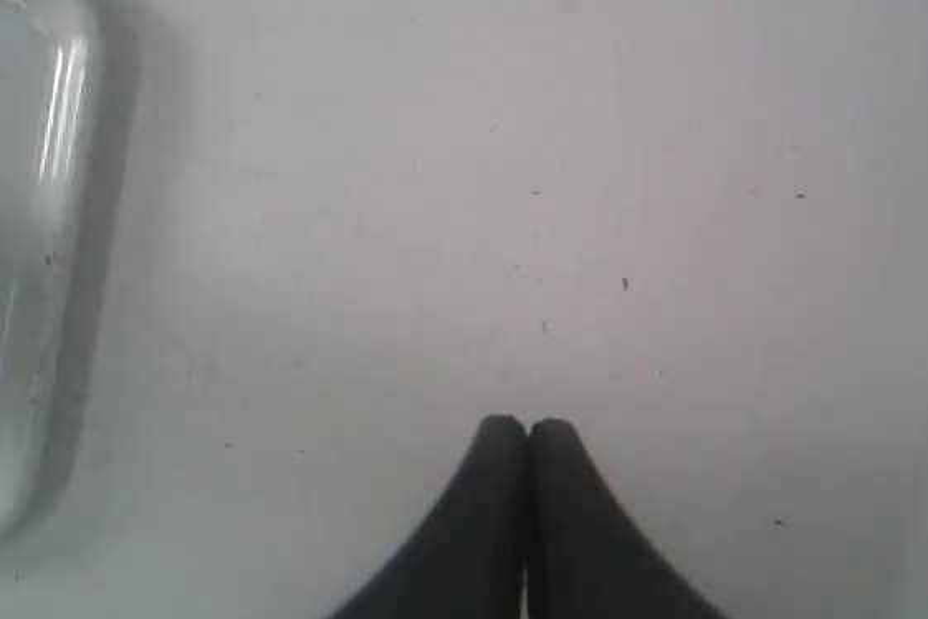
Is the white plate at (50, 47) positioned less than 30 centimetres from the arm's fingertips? Yes
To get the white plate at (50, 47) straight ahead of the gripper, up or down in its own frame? Up
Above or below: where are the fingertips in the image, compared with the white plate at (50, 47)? Below
